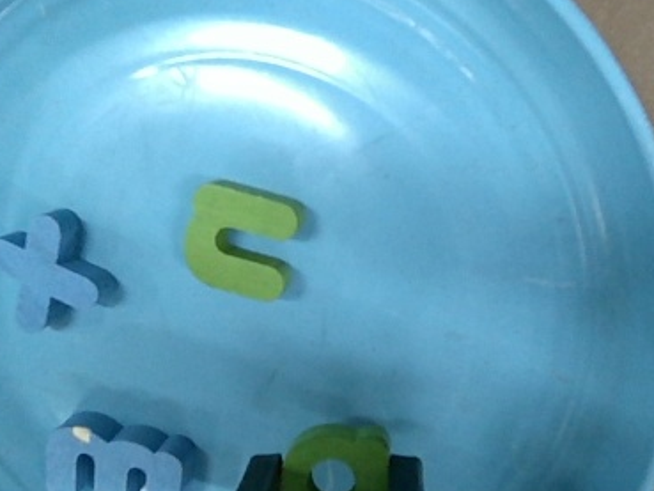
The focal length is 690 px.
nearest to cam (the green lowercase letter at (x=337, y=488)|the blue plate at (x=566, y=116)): The blue plate.
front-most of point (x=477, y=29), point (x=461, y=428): Point (x=477, y=29).
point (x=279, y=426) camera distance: 0.171 metres.
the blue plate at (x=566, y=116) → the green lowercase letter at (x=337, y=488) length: 0.097 metres.
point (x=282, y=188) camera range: 0.158 metres.
